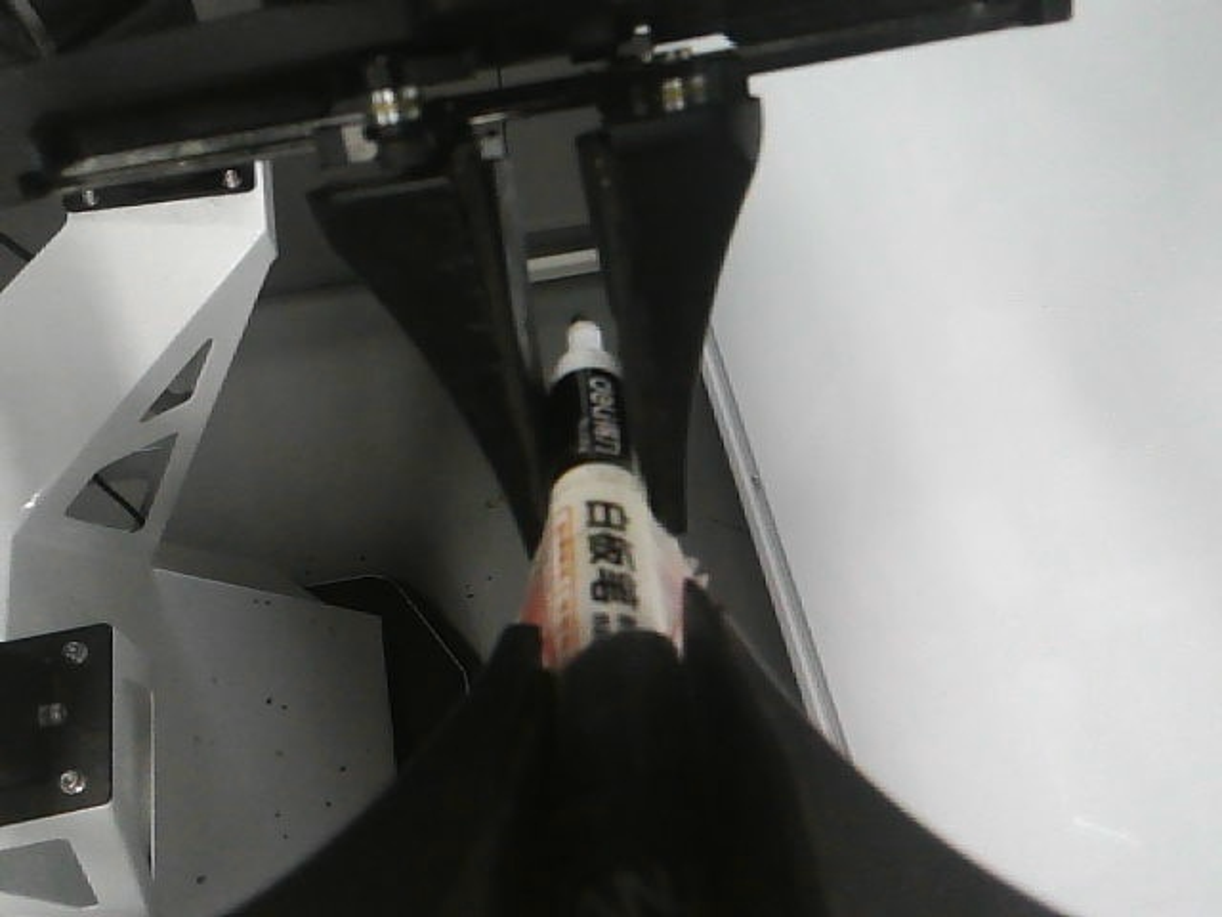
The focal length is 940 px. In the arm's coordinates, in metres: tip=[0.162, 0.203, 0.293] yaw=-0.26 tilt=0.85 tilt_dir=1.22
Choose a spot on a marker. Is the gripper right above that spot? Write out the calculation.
Marker: pixel (596, 554)
Spot straight below the gripper: (629, 694)
Gap right in the picture ~ -0.005 m
Gap up in the picture ~ 0.017 m
Picture right, in the arm's axes = (cos(yaw), sin(yaw)) = (cos(-0.26), sin(-0.26)) = (0.966, -0.257)
Picture up, in the arm's axes = (-sin(yaw), cos(yaw)) = (0.257, 0.966)
Move = gap right * picture right + gap up * picture up = -0.005 * (0.966, -0.257) + 0.017 * (0.257, 0.966) = (0.000, 0.018) m
Target = tip + move = (0.162, 0.203) + (0.000, 0.018) = (0.162, 0.221) m
Length of the move = sqrt(0.000**2 + 0.018**2) = 0.018 m
Lined up (within 0.02 m)? 0.018 < 0.02, so yes
